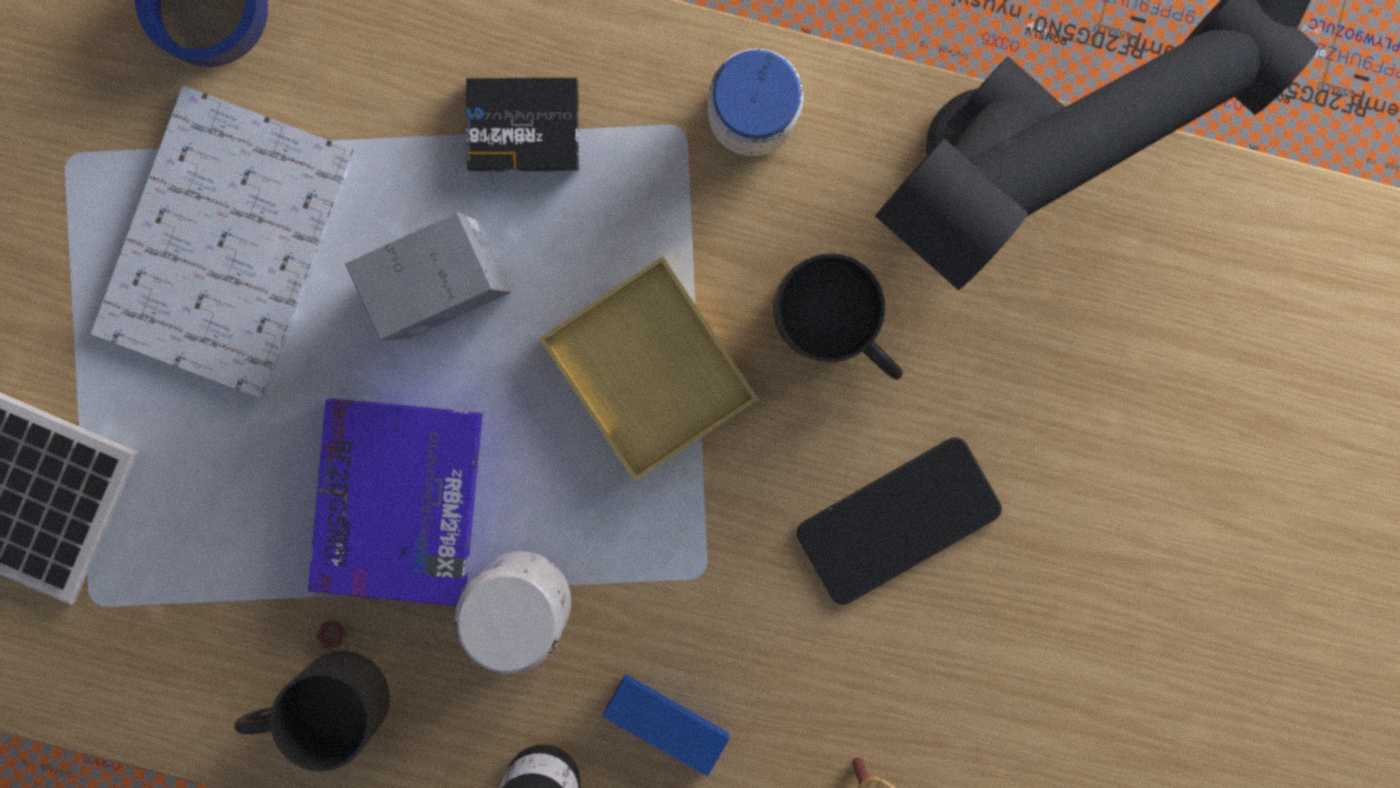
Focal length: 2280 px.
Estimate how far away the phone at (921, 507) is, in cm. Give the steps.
Real span ~ 15.2 cm
Edge pixels: (814, 568), (983, 472)
Span in pixels = sqrt((983 - 814)**2 + (568 - 472)**2) = 194 px
Depth = focal length * real span / span in pixels = 2280 * 15.2 / 194 = 178.6 cm
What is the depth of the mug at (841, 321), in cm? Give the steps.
Real span ~ 8.4 cm
Edge pixels: (832, 361), (857, 260)
Span in pixels = sqrt((857 - 832)**2 + (361 - 260)**2) = 104 px
Depth = focal length * real span / span in pixels = 2280 * 8.4 / 104 = 184.2 cm
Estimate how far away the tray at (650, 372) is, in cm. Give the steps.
Real span ~ 13.6 cm
Edge pixels: (600, 297), (696, 440)
Span in pixels = sqrt((696 - 600)**2 + (440 - 297)**2) = 172 px
Depth = focal length * real span / span in pixels = 2280 * 13.6 / 172 = 180.3 cm
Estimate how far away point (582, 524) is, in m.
1.794
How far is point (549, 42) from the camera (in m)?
1.783
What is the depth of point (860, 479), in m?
1.794
